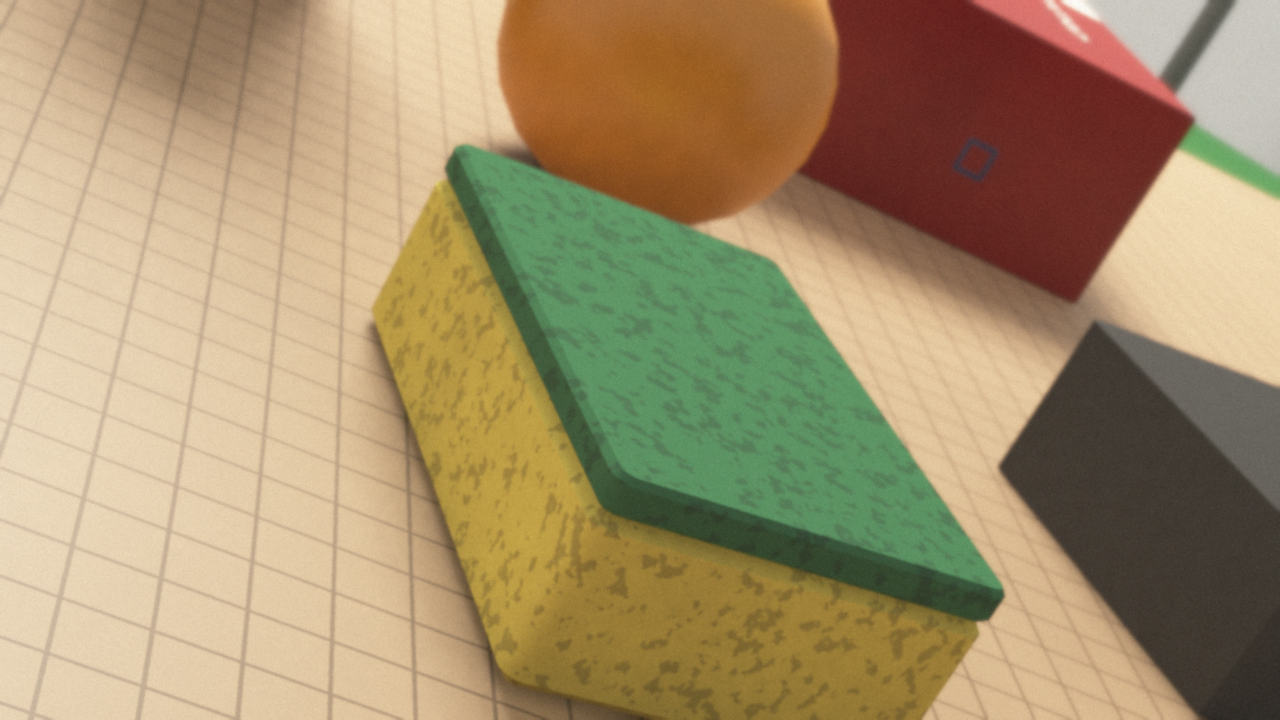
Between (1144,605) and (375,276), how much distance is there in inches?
6.29

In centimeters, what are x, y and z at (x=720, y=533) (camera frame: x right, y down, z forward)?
(1.0, 2.3, 27.6)

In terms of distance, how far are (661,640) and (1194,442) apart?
6.45 inches

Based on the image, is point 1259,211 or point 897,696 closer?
point 897,696

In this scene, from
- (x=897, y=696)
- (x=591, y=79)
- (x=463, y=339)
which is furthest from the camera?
(x=591, y=79)

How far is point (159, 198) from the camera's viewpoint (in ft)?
1.18

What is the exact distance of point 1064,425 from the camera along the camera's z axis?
17.30 inches

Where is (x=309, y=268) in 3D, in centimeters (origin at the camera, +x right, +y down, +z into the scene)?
(-5.7, -1.6, 36.7)

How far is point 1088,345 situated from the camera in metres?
0.44

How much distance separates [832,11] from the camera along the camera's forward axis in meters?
0.56

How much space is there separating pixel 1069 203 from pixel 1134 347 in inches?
6.66

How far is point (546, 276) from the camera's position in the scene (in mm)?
315

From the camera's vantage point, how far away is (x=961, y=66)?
575 mm

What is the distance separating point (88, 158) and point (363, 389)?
0.07 meters

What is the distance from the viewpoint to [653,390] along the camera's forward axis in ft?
0.98

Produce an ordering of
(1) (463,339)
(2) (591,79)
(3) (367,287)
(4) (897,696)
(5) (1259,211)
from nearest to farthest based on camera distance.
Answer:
1. (4) (897,696)
2. (1) (463,339)
3. (3) (367,287)
4. (2) (591,79)
5. (5) (1259,211)

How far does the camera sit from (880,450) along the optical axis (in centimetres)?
32.2

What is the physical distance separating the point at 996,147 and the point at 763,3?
16.5 centimetres

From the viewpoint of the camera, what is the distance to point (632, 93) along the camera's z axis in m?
0.43

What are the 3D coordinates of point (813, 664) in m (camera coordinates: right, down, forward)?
(0.024, 0.042, 0.293)

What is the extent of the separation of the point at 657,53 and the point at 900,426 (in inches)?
3.68

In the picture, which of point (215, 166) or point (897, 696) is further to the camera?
point (215, 166)

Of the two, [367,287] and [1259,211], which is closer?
[367,287]
